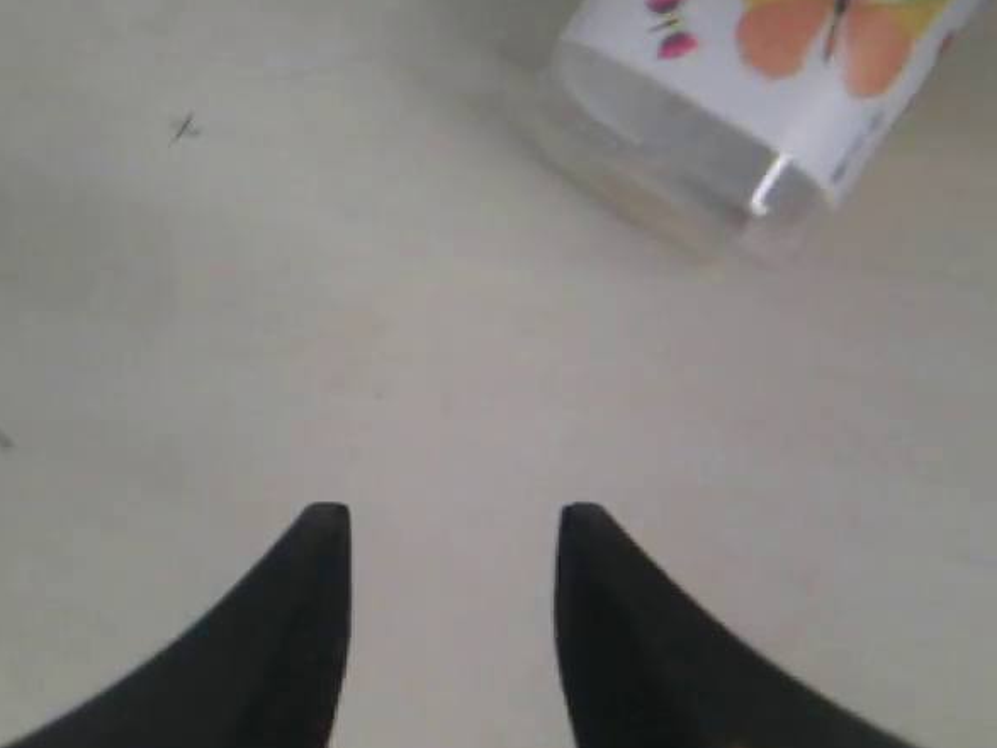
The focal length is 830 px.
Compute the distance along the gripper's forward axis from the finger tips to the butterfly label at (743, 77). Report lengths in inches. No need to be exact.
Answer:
Around 2 inches forward.
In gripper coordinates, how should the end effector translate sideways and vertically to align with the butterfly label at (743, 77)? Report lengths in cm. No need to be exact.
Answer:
Move the gripper 5 centimeters right and 6 centimeters up.
